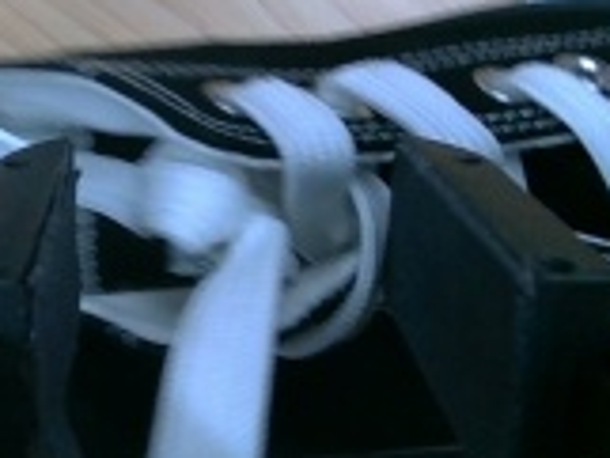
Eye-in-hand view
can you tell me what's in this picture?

it's a close-up of a black shoe with white laces on a light wooden surface, with two dark gripper jaws at the sides.

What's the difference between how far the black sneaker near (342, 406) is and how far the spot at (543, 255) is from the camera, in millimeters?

roughly 74 millimeters

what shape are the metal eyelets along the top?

they're round, like little rings.

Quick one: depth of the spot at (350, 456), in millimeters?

roughly 156 millimeters

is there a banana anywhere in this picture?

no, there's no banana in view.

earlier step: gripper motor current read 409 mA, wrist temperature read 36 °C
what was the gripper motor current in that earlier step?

409 mA

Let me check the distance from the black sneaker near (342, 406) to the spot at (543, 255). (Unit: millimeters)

roughly 81 millimeters

